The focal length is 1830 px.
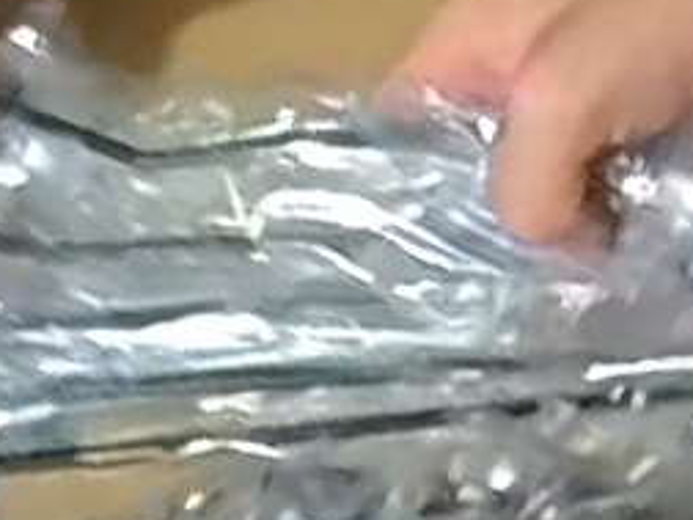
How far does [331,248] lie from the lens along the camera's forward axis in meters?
0.46

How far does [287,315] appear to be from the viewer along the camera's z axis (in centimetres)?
46.7

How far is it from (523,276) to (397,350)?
0.122ft

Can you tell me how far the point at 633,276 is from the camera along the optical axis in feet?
1.48

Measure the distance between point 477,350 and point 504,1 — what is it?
89 mm

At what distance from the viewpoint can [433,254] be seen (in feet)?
1.48

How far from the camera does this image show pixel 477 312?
45.2 cm

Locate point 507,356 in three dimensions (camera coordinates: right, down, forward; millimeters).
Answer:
(40, 24, 456)

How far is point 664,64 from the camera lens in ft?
1.41

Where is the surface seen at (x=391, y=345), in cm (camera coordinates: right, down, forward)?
(1.1, 2.1, 45.9)

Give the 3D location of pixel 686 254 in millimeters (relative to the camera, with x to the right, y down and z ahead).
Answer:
(84, -1, 447)

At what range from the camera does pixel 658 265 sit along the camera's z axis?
0.45 metres

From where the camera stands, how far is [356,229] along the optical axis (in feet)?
1.49

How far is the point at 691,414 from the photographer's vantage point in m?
0.47
